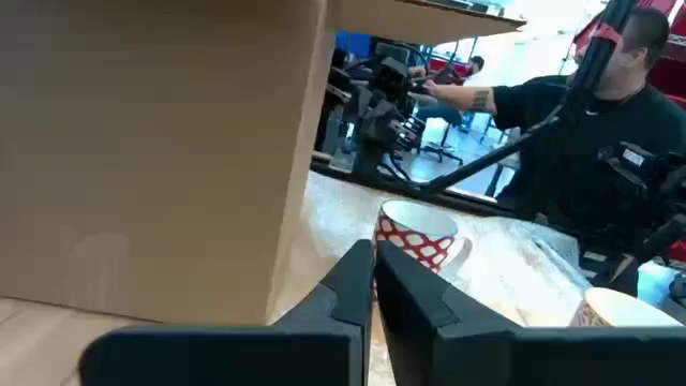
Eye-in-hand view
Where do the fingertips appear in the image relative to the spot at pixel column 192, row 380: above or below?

above

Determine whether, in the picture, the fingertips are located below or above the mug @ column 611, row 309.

above

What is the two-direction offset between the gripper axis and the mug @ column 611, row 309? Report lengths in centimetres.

right 19.9 centimetres, down 12.1 centimetres

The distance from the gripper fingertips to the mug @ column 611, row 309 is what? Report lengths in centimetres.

26.7 centimetres

